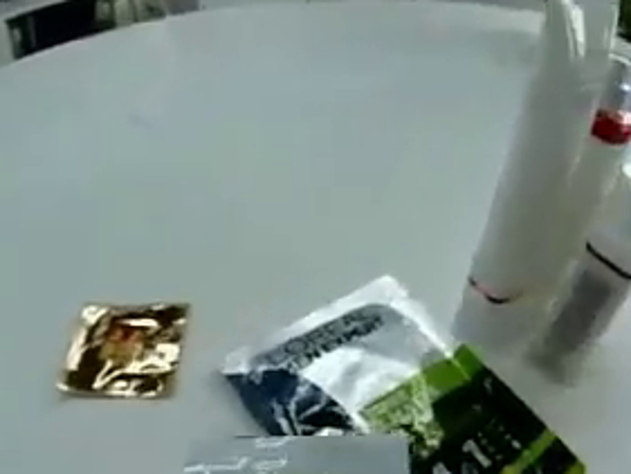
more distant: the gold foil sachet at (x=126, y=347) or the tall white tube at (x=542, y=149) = gold foil sachet
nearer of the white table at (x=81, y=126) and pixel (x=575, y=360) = pixel (x=575, y=360)
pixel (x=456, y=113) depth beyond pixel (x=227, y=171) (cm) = 12.9
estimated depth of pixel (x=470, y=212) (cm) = 35.2
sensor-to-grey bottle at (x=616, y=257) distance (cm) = 17.9
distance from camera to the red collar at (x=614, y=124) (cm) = 19.8
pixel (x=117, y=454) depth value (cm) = 18.8
